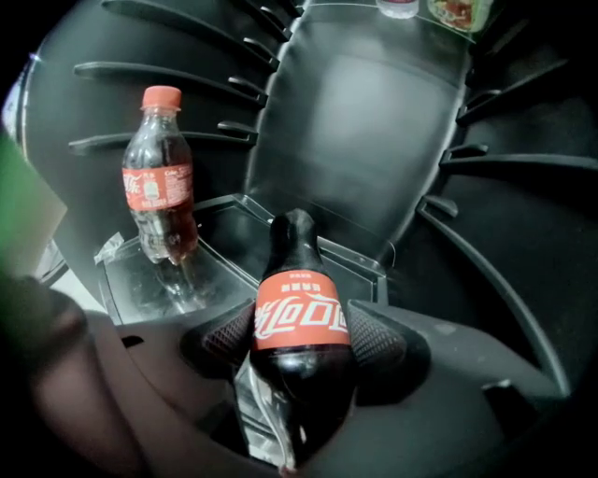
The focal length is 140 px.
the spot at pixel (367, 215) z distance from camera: 0.206 meters
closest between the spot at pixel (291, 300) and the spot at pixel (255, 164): the spot at pixel (291, 300)
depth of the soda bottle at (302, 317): 0.067 meters
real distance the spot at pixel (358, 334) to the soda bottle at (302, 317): 0.040 meters
